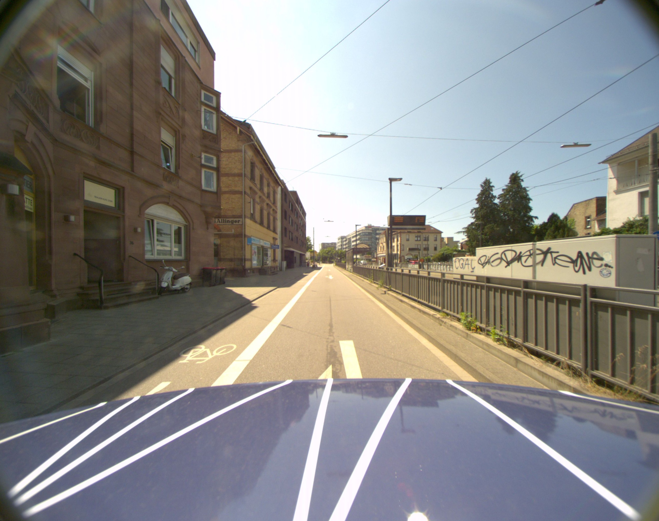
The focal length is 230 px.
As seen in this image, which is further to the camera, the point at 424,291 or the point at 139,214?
the point at 139,214

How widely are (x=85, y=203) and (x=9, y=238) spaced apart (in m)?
4.13

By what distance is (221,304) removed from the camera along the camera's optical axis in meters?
8.69

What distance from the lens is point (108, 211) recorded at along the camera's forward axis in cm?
774

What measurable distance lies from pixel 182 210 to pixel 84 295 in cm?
577

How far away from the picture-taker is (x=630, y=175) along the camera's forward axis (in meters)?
19.7

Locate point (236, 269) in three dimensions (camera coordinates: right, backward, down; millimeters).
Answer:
(-8242, -20228, 530)

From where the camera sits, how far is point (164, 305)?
26.0ft

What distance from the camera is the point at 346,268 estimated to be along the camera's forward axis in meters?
32.2

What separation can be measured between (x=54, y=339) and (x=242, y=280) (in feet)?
46.1

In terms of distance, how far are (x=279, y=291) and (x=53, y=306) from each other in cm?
837

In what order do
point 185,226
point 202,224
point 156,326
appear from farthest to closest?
point 202,224 > point 185,226 > point 156,326

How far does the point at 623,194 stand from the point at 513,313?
28133 mm

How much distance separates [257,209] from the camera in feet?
77.0

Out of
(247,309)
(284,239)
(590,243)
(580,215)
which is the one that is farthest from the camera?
(580,215)

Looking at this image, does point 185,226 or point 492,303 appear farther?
point 185,226

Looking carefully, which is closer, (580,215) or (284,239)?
(284,239)

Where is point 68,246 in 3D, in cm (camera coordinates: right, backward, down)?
(-722, -638, -46)

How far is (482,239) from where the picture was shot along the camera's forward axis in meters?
39.0

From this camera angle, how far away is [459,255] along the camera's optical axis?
61.6 m

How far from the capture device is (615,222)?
784 inches

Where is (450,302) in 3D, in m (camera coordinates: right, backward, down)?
(2.44, -4.72, 0.79)

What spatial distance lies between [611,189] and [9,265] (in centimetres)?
3462
